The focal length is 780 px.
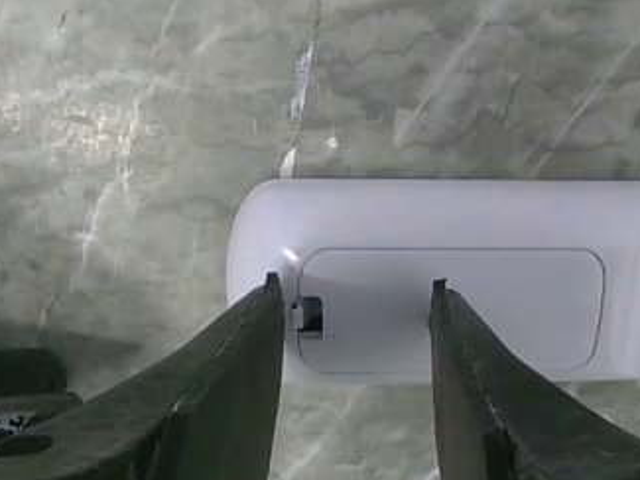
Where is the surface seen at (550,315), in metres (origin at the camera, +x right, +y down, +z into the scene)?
(0.047, 0.015, 0.156)

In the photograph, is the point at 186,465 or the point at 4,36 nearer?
the point at 186,465

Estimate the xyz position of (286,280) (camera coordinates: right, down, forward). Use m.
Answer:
(-0.006, 0.008, 0.155)

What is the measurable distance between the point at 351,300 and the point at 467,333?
4.0 cm

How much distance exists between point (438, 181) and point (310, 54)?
3.7 cm

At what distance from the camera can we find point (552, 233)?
0.498 feet

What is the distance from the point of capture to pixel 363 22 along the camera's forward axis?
15.5 centimetres

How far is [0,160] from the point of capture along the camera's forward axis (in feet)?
0.548

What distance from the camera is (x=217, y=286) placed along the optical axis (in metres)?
0.177

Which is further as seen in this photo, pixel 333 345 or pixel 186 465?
pixel 333 345

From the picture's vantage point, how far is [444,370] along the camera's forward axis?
121 millimetres

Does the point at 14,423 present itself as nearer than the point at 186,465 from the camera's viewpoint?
No

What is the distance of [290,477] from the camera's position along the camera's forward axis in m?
0.196

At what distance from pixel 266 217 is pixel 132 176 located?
32 millimetres

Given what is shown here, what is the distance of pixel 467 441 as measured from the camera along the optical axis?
0.294 feet

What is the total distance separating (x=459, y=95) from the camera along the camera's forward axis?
0.160m

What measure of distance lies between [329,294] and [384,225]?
17 mm
